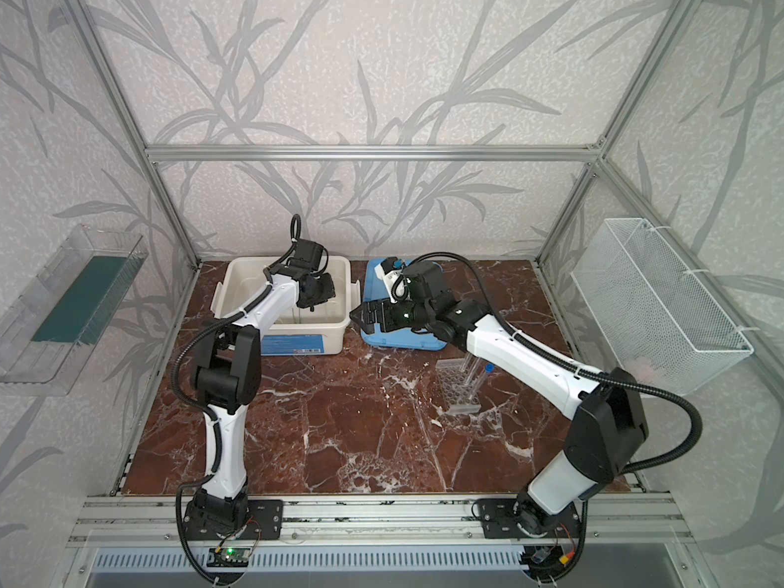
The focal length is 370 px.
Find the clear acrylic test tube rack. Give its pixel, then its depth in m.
(452, 374), 0.940 m
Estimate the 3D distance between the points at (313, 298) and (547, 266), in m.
0.869
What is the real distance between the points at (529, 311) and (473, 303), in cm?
59.3
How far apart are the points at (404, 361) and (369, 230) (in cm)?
45.1
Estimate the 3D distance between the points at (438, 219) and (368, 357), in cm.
50.1
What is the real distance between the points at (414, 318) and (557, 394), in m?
0.272
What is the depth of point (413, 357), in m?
1.002
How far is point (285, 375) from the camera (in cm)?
96.7
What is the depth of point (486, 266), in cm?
122.3
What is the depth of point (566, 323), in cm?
113.4
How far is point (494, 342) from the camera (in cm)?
54.7
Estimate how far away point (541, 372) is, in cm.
49.3
